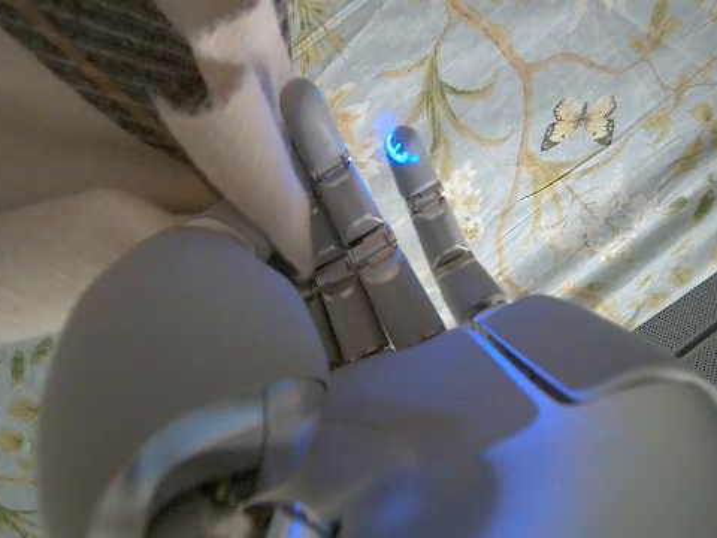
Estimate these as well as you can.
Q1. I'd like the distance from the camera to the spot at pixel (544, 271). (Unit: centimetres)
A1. 42.3cm

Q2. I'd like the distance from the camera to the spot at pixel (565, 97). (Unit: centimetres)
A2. 35.4cm

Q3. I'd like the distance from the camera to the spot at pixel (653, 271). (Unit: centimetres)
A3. 45.6cm

